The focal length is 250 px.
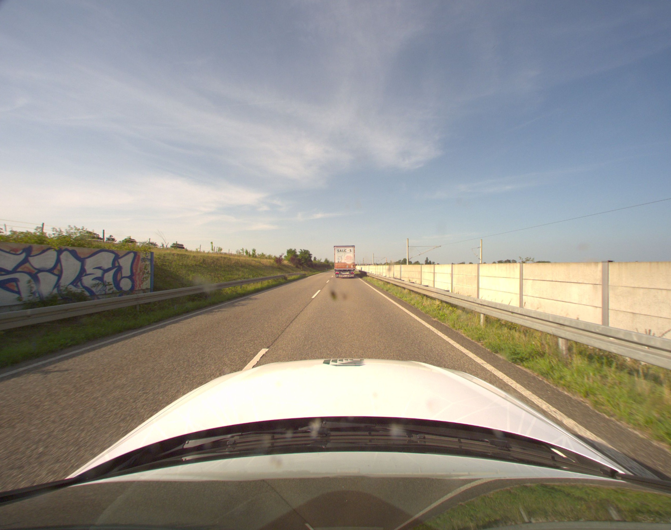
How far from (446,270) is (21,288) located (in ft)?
94.8

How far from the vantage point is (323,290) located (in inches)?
636

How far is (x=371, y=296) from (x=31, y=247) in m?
11.7

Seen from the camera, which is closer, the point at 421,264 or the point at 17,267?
the point at 17,267

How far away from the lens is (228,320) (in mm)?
7385

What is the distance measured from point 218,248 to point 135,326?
124 feet

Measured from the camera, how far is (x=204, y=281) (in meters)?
17.4

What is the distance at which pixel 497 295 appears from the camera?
1850 cm

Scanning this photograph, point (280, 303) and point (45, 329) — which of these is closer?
point (45, 329)

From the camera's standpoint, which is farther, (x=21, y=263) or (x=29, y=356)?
(x=21, y=263)

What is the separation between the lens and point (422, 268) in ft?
117

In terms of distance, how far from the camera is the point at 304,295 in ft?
44.0

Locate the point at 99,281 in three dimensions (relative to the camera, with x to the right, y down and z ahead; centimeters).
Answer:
(-850, 62, 885)

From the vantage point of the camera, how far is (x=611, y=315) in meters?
10.7

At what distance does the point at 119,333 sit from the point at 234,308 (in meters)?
3.89

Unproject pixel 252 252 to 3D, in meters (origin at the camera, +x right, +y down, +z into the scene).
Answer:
(-19.69, -2.45, 56.12)

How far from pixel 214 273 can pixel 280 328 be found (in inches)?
698

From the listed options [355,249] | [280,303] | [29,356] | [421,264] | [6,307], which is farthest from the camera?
[421,264]

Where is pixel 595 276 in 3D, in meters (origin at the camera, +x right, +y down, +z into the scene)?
(11.58, 0.59, 11.40)

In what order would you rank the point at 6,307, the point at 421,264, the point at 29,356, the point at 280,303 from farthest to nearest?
1. the point at 421,264
2. the point at 280,303
3. the point at 6,307
4. the point at 29,356

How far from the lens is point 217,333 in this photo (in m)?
5.90

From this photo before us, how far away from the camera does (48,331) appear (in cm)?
679

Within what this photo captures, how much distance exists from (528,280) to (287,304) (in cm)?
1471
